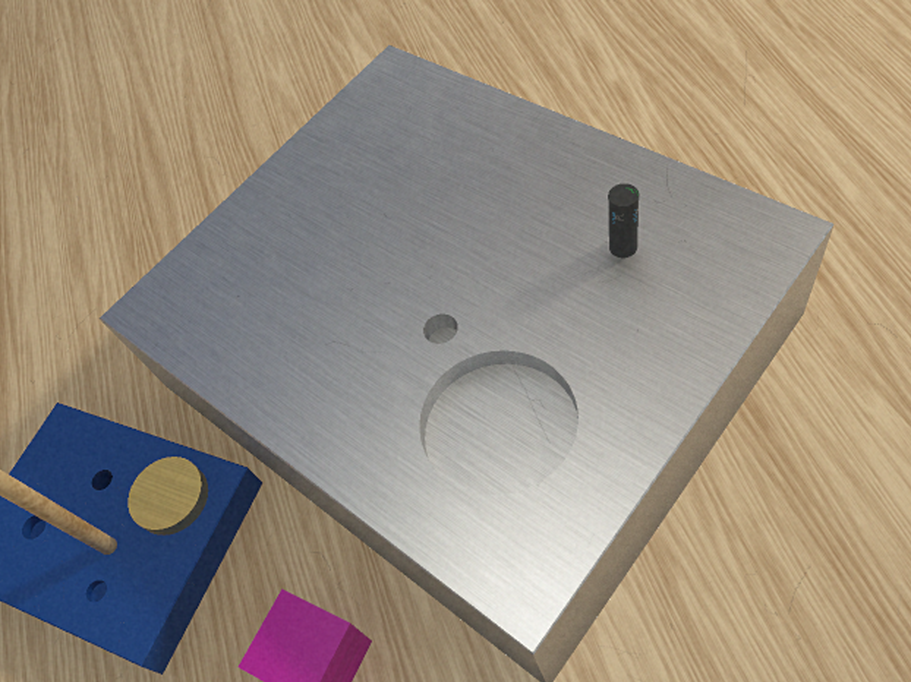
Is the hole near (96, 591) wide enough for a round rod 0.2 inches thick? yep
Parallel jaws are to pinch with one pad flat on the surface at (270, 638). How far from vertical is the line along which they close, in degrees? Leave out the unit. 0
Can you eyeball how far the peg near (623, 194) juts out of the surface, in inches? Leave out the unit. 1.0
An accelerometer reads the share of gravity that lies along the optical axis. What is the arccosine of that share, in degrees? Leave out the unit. 33
